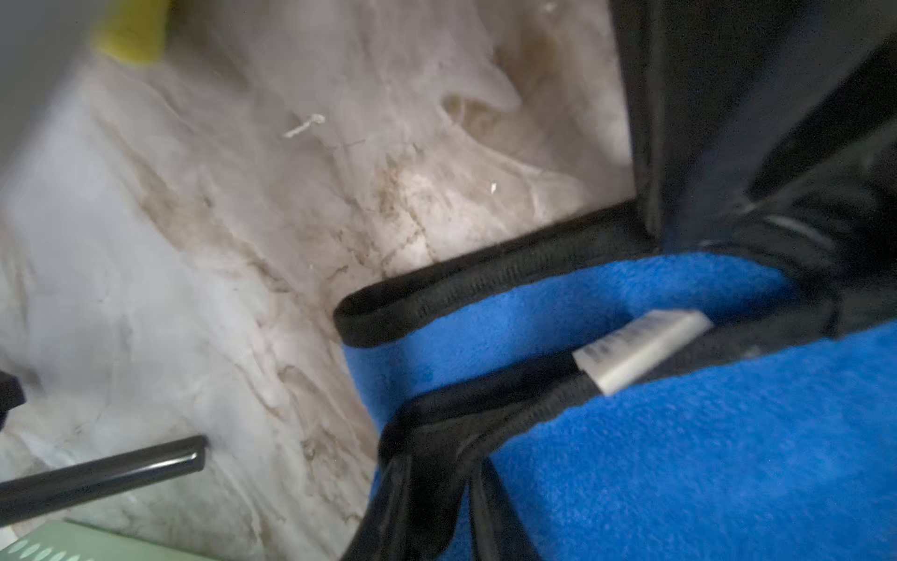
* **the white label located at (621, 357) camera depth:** 81 mm.
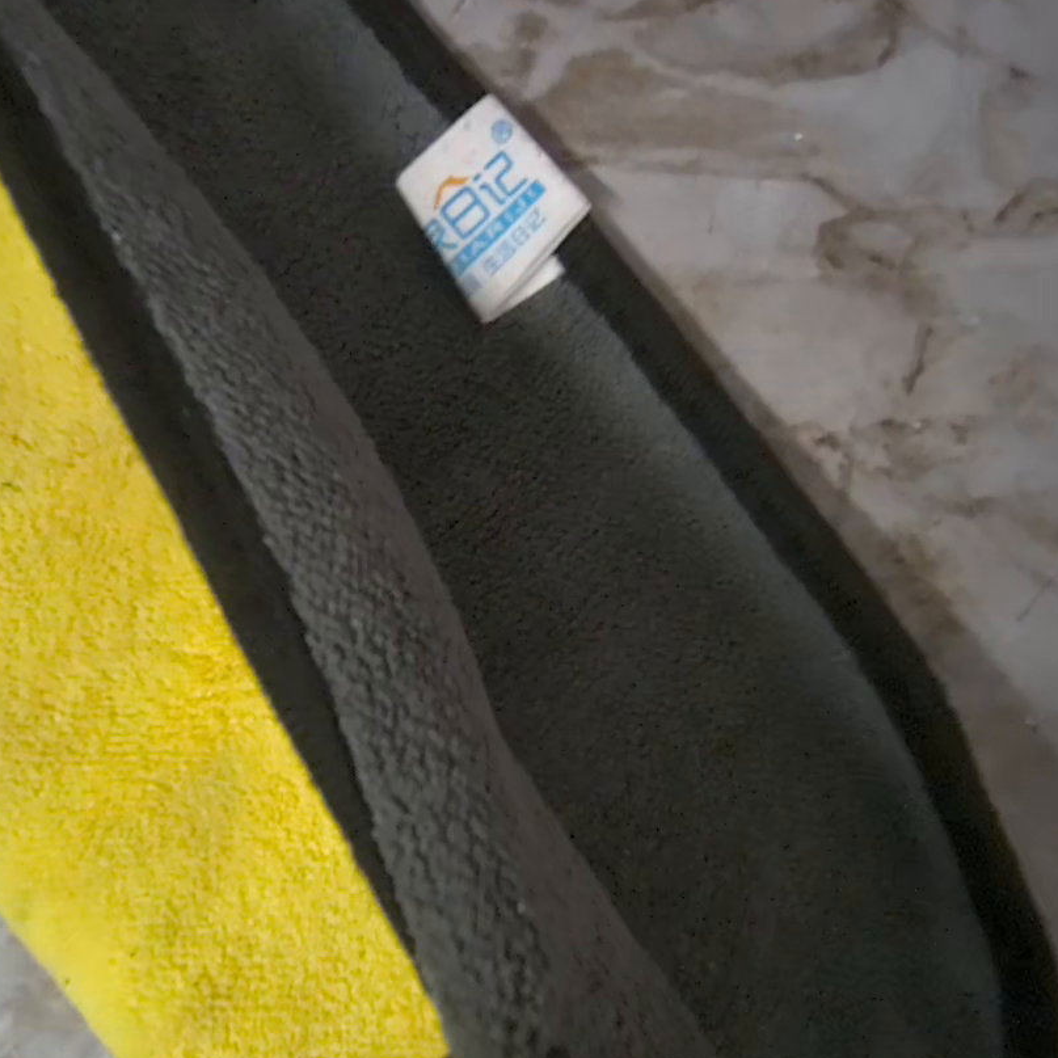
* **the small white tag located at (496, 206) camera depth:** 151 mm.
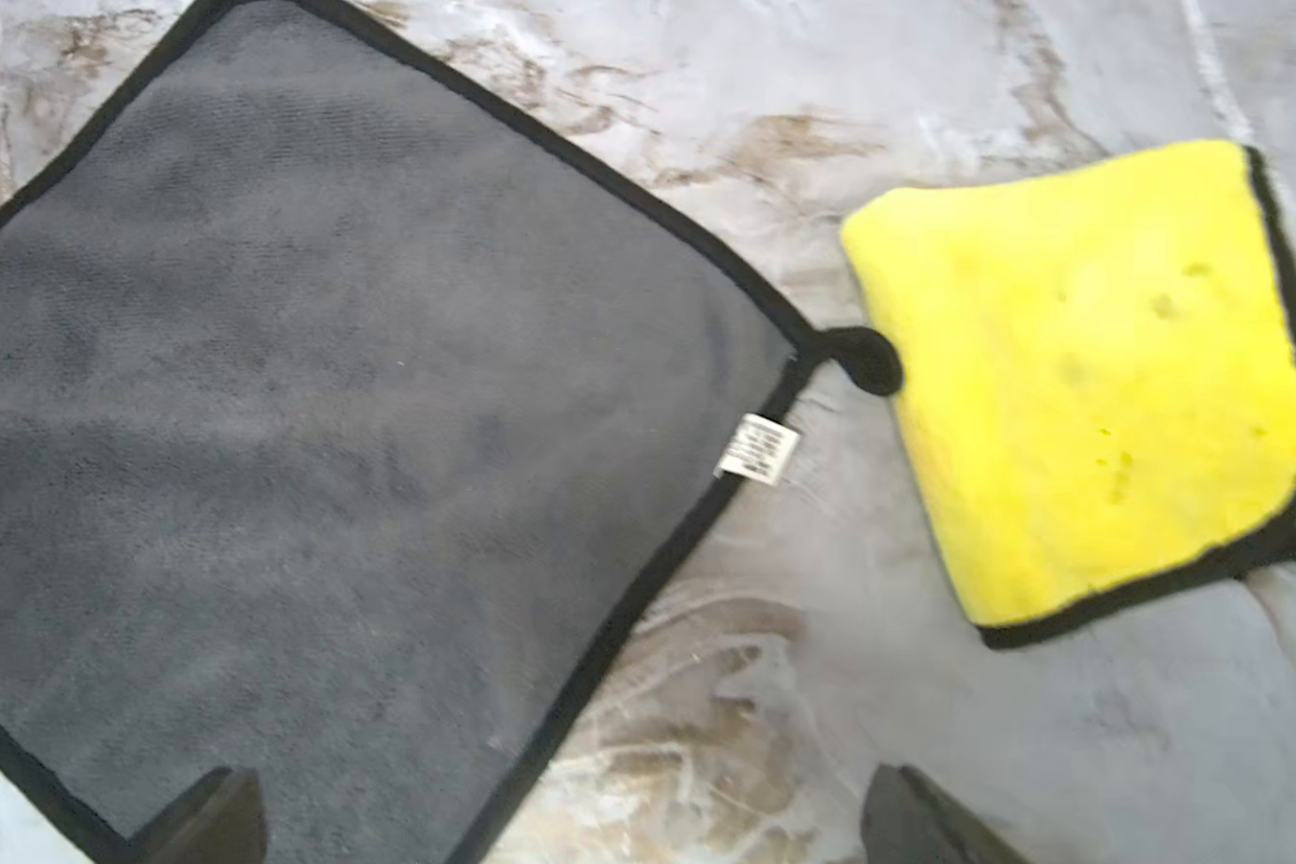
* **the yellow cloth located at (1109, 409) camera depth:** 233 mm.
